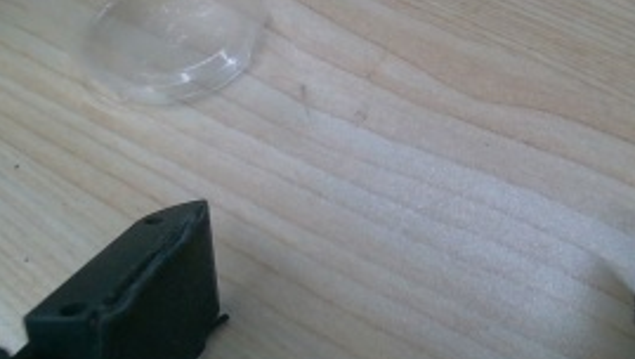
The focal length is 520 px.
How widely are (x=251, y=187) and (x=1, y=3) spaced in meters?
0.096

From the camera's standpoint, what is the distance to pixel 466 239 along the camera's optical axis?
0.104m

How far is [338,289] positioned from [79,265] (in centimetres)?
5.3

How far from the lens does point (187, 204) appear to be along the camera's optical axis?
0.286 feet

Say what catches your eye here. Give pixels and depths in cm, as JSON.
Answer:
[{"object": "cup", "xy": [173, 10], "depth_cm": 14.7}]

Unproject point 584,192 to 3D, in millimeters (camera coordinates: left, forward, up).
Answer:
(-59, 106, -3)

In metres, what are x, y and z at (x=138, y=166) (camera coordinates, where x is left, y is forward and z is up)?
(0.040, 0.122, 0.003)

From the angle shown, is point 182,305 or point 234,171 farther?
point 234,171

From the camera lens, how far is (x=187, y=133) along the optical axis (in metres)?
0.125

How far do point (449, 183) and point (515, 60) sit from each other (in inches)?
1.61

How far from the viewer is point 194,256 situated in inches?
3.17

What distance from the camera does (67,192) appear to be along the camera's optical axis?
12.0cm

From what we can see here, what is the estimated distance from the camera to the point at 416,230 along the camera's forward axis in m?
0.107

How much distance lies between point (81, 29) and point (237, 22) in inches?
1.64

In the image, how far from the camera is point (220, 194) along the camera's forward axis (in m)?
0.116

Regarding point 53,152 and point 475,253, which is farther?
point 53,152

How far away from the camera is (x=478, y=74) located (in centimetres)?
12.5

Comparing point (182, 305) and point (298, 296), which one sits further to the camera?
point (298, 296)
